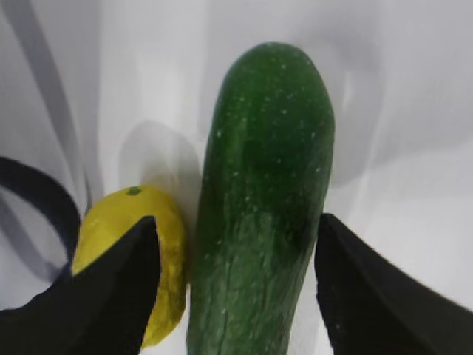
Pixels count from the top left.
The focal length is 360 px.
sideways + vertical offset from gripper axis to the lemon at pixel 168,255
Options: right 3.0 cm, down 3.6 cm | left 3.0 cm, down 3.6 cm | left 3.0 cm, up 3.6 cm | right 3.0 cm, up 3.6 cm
left 3.0 cm, down 3.6 cm

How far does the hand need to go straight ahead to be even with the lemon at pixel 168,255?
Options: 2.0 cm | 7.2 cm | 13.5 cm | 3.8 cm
3.8 cm

